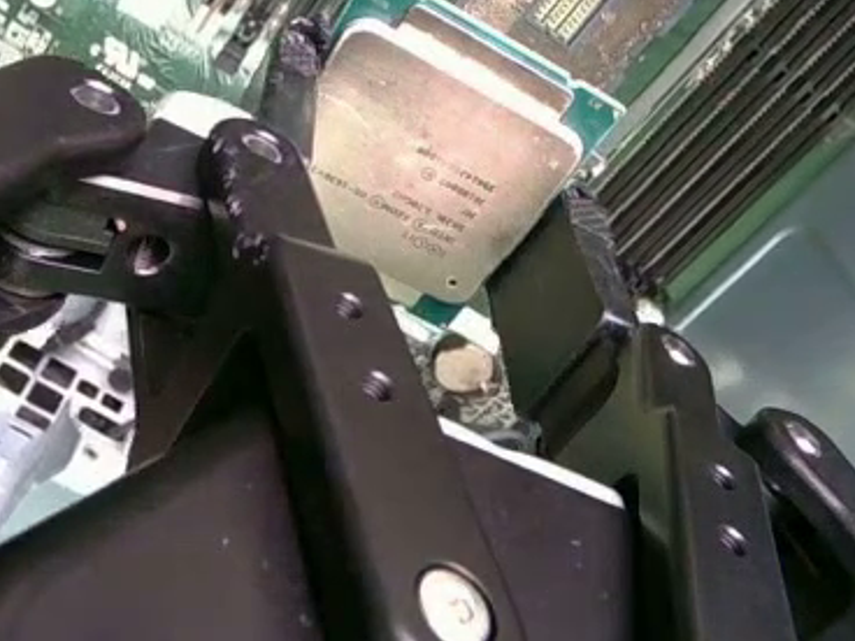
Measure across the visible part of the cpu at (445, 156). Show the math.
Real size ≈ 4.2 cm
Opposite edges: (316, 81), (543, 213)
Apparent size = √((543 - 316)² + (213 - 81)²) = 263 px
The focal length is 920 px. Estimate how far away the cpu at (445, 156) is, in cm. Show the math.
Depth = focal length · real size / apparent size = 920 · 4.2 / 263 = 14.7 cm
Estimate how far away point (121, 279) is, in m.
0.107
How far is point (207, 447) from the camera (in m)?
0.075
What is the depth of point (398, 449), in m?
0.073
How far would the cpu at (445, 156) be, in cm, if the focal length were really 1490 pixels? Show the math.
Depth = focal length · real size / apparent size = 1490 · 4.2 / 263 = 23.8 cm
